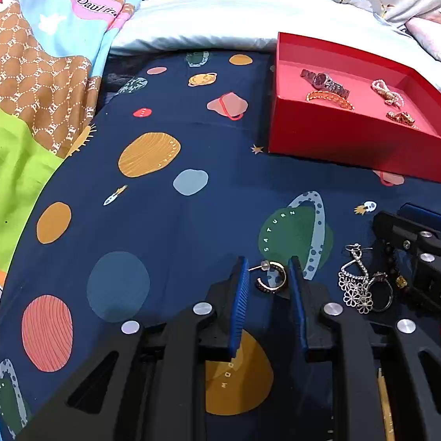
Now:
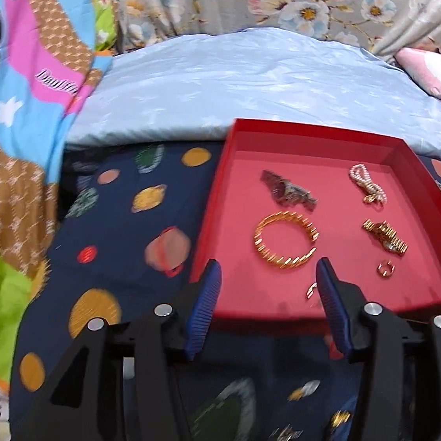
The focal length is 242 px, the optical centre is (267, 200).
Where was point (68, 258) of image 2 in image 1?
[120, 116]
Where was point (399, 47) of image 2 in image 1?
[410, 16]
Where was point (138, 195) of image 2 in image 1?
[193, 77]
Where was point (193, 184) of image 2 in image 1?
[242, 74]
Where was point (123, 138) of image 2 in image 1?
[173, 43]
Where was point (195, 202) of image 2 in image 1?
[247, 82]
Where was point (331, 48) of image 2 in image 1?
[346, 8]
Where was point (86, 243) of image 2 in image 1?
[139, 107]
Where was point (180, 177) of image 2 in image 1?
[228, 70]
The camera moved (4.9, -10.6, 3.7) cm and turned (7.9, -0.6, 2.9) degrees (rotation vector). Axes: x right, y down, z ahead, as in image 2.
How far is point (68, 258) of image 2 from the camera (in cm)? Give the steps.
Match in image 1: (120, 116)
Lens distortion: too large to triangulate
Estimated depth ≈ 17.5 cm
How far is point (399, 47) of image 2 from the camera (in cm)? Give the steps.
Match in image 1: (410, 16)
Lens distortion: too large to triangulate
Estimated depth ≈ 83.2 cm
